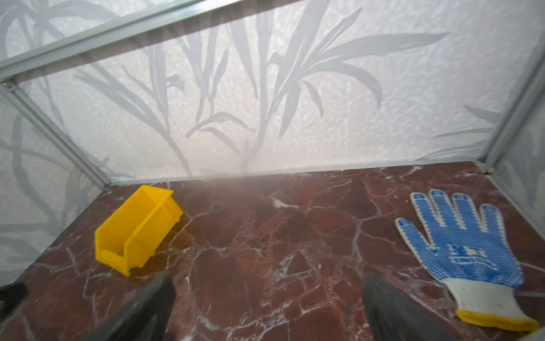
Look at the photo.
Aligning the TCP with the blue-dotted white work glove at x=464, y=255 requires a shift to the right.
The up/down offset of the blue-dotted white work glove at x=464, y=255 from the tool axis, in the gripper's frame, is 15.7 cm down.
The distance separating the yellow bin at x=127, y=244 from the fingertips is 41.3 cm.
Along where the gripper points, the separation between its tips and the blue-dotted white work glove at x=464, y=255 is 14.9 cm.
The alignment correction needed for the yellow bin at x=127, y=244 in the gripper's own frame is 27.5 cm left and 20.9 cm down.
